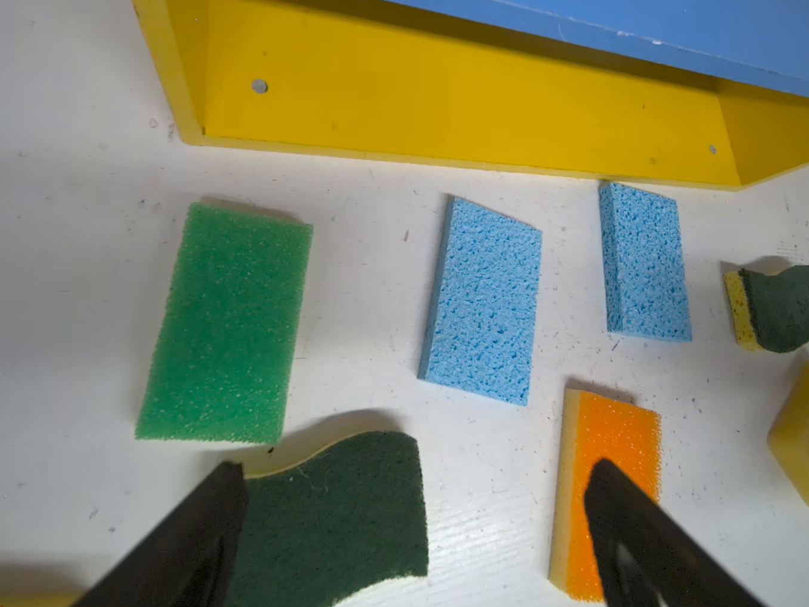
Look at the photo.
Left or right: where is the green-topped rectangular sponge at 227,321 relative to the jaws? I'd say left.
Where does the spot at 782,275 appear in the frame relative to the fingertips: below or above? The spot at 782,275 appears above the fingertips in the frame.
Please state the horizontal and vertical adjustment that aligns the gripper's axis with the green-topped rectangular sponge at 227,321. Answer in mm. You'd move 95mm left and 40mm down.
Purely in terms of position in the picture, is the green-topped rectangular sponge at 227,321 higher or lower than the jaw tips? In the picture, the green-topped rectangular sponge at 227,321 appears higher than the jaw tips.
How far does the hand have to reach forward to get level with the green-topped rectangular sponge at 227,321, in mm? Around 113mm forward.
